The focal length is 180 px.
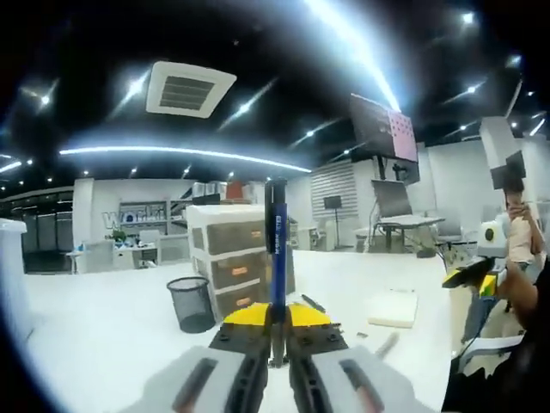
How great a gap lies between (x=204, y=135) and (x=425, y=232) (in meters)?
4.008

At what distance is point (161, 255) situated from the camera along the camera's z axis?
164.1 centimetres

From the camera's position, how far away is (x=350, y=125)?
3.177 meters

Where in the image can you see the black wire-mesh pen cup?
(191, 303)

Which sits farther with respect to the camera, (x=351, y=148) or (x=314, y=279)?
(x=351, y=148)

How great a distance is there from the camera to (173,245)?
1.755 meters

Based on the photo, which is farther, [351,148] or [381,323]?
[351,148]

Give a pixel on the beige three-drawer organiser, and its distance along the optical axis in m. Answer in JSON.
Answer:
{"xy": [236, 262], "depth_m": 0.357}

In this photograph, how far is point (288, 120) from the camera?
9.904 feet

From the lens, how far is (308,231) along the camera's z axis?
4.238m

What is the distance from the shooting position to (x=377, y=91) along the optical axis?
2.022 metres

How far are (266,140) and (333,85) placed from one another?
1990mm

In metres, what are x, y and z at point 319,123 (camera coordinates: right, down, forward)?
(0.791, -1.855, 3.144)

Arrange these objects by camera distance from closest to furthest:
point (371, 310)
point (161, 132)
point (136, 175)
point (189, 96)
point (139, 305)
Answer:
point (371, 310) < point (139, 305) < point (189, 96) < point (161, 132) < point (136, 175)

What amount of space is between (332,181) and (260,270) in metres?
5.077

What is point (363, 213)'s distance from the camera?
14.695 ft

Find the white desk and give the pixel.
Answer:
(103, 344)

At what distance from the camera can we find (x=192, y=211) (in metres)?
0.401

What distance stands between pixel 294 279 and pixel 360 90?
2.940 metres

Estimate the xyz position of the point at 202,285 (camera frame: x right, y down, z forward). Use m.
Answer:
(-0.144, 0.125, 0.304)

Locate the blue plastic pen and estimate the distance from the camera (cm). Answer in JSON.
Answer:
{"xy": [276, 258], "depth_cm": 9.6}
